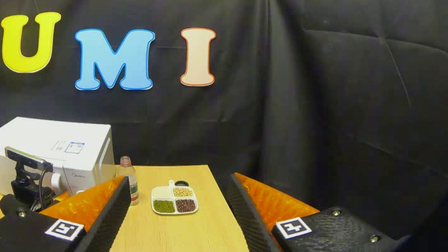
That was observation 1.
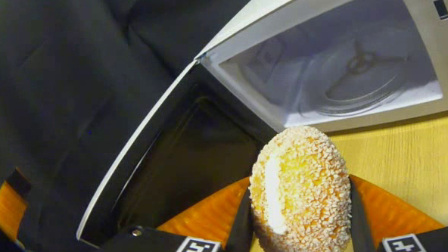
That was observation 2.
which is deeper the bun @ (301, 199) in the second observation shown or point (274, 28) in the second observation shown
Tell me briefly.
Point (274, 28) in the second observation shown is more distant.
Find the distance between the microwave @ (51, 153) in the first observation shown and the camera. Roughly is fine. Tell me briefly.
Roughly 38 centimetres.
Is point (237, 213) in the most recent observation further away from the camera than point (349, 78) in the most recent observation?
No.
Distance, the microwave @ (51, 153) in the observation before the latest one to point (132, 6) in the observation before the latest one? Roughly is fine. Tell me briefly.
That's roughly 71 centimetres.
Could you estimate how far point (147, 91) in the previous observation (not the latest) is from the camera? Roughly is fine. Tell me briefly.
It's about 80 centimetres away.
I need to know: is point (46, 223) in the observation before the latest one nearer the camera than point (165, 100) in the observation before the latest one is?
Yes.
